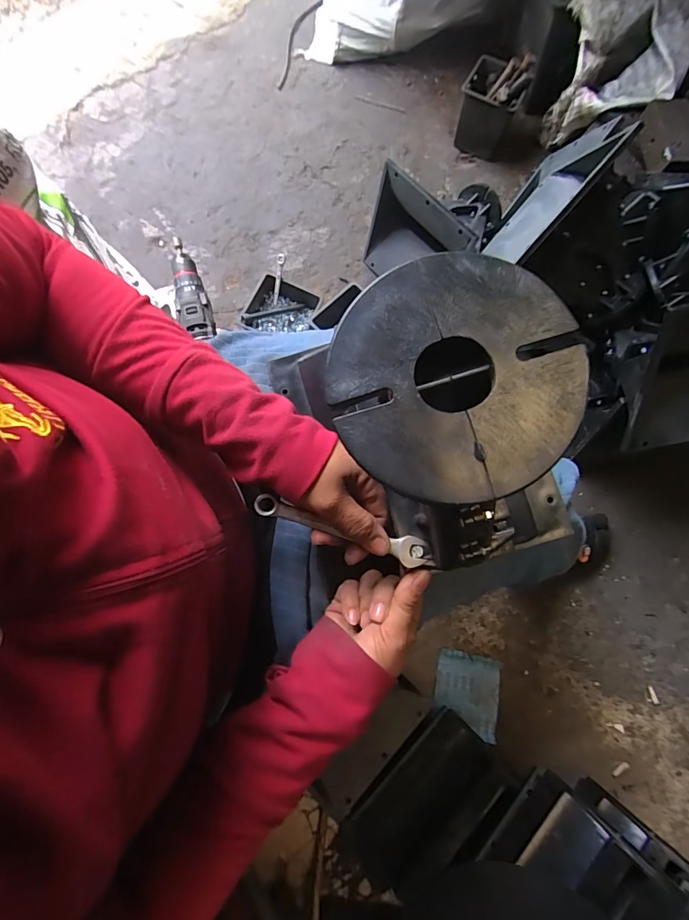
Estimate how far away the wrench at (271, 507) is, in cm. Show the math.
Edge pixels: (256, 497), (433, 562)
Physical size parallel to the image plane: about 14.2 cm
Size in the image = sqrt((433 - 256)^2 + (562 - 497)^2) = 189 px
Focal length: about 420 px
Depth = focal length * physical size / size in the image = 420 * 14.2 / 189 = 31.6 cm
